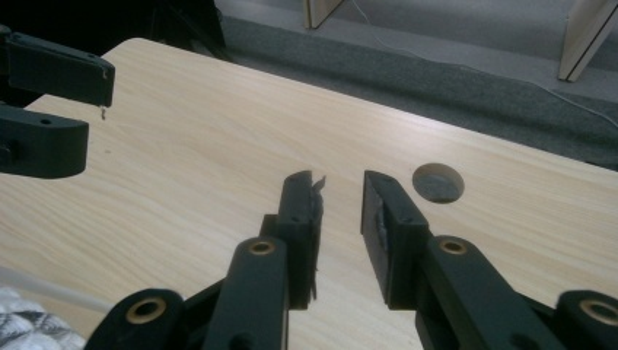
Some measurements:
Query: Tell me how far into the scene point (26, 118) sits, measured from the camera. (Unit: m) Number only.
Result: 0.108
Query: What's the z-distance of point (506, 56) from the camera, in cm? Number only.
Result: 137.4
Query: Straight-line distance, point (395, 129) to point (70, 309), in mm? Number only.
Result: 360
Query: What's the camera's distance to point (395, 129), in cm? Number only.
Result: 36.2
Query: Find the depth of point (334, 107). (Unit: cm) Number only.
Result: 39.1
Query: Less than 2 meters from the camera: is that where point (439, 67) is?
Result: yes
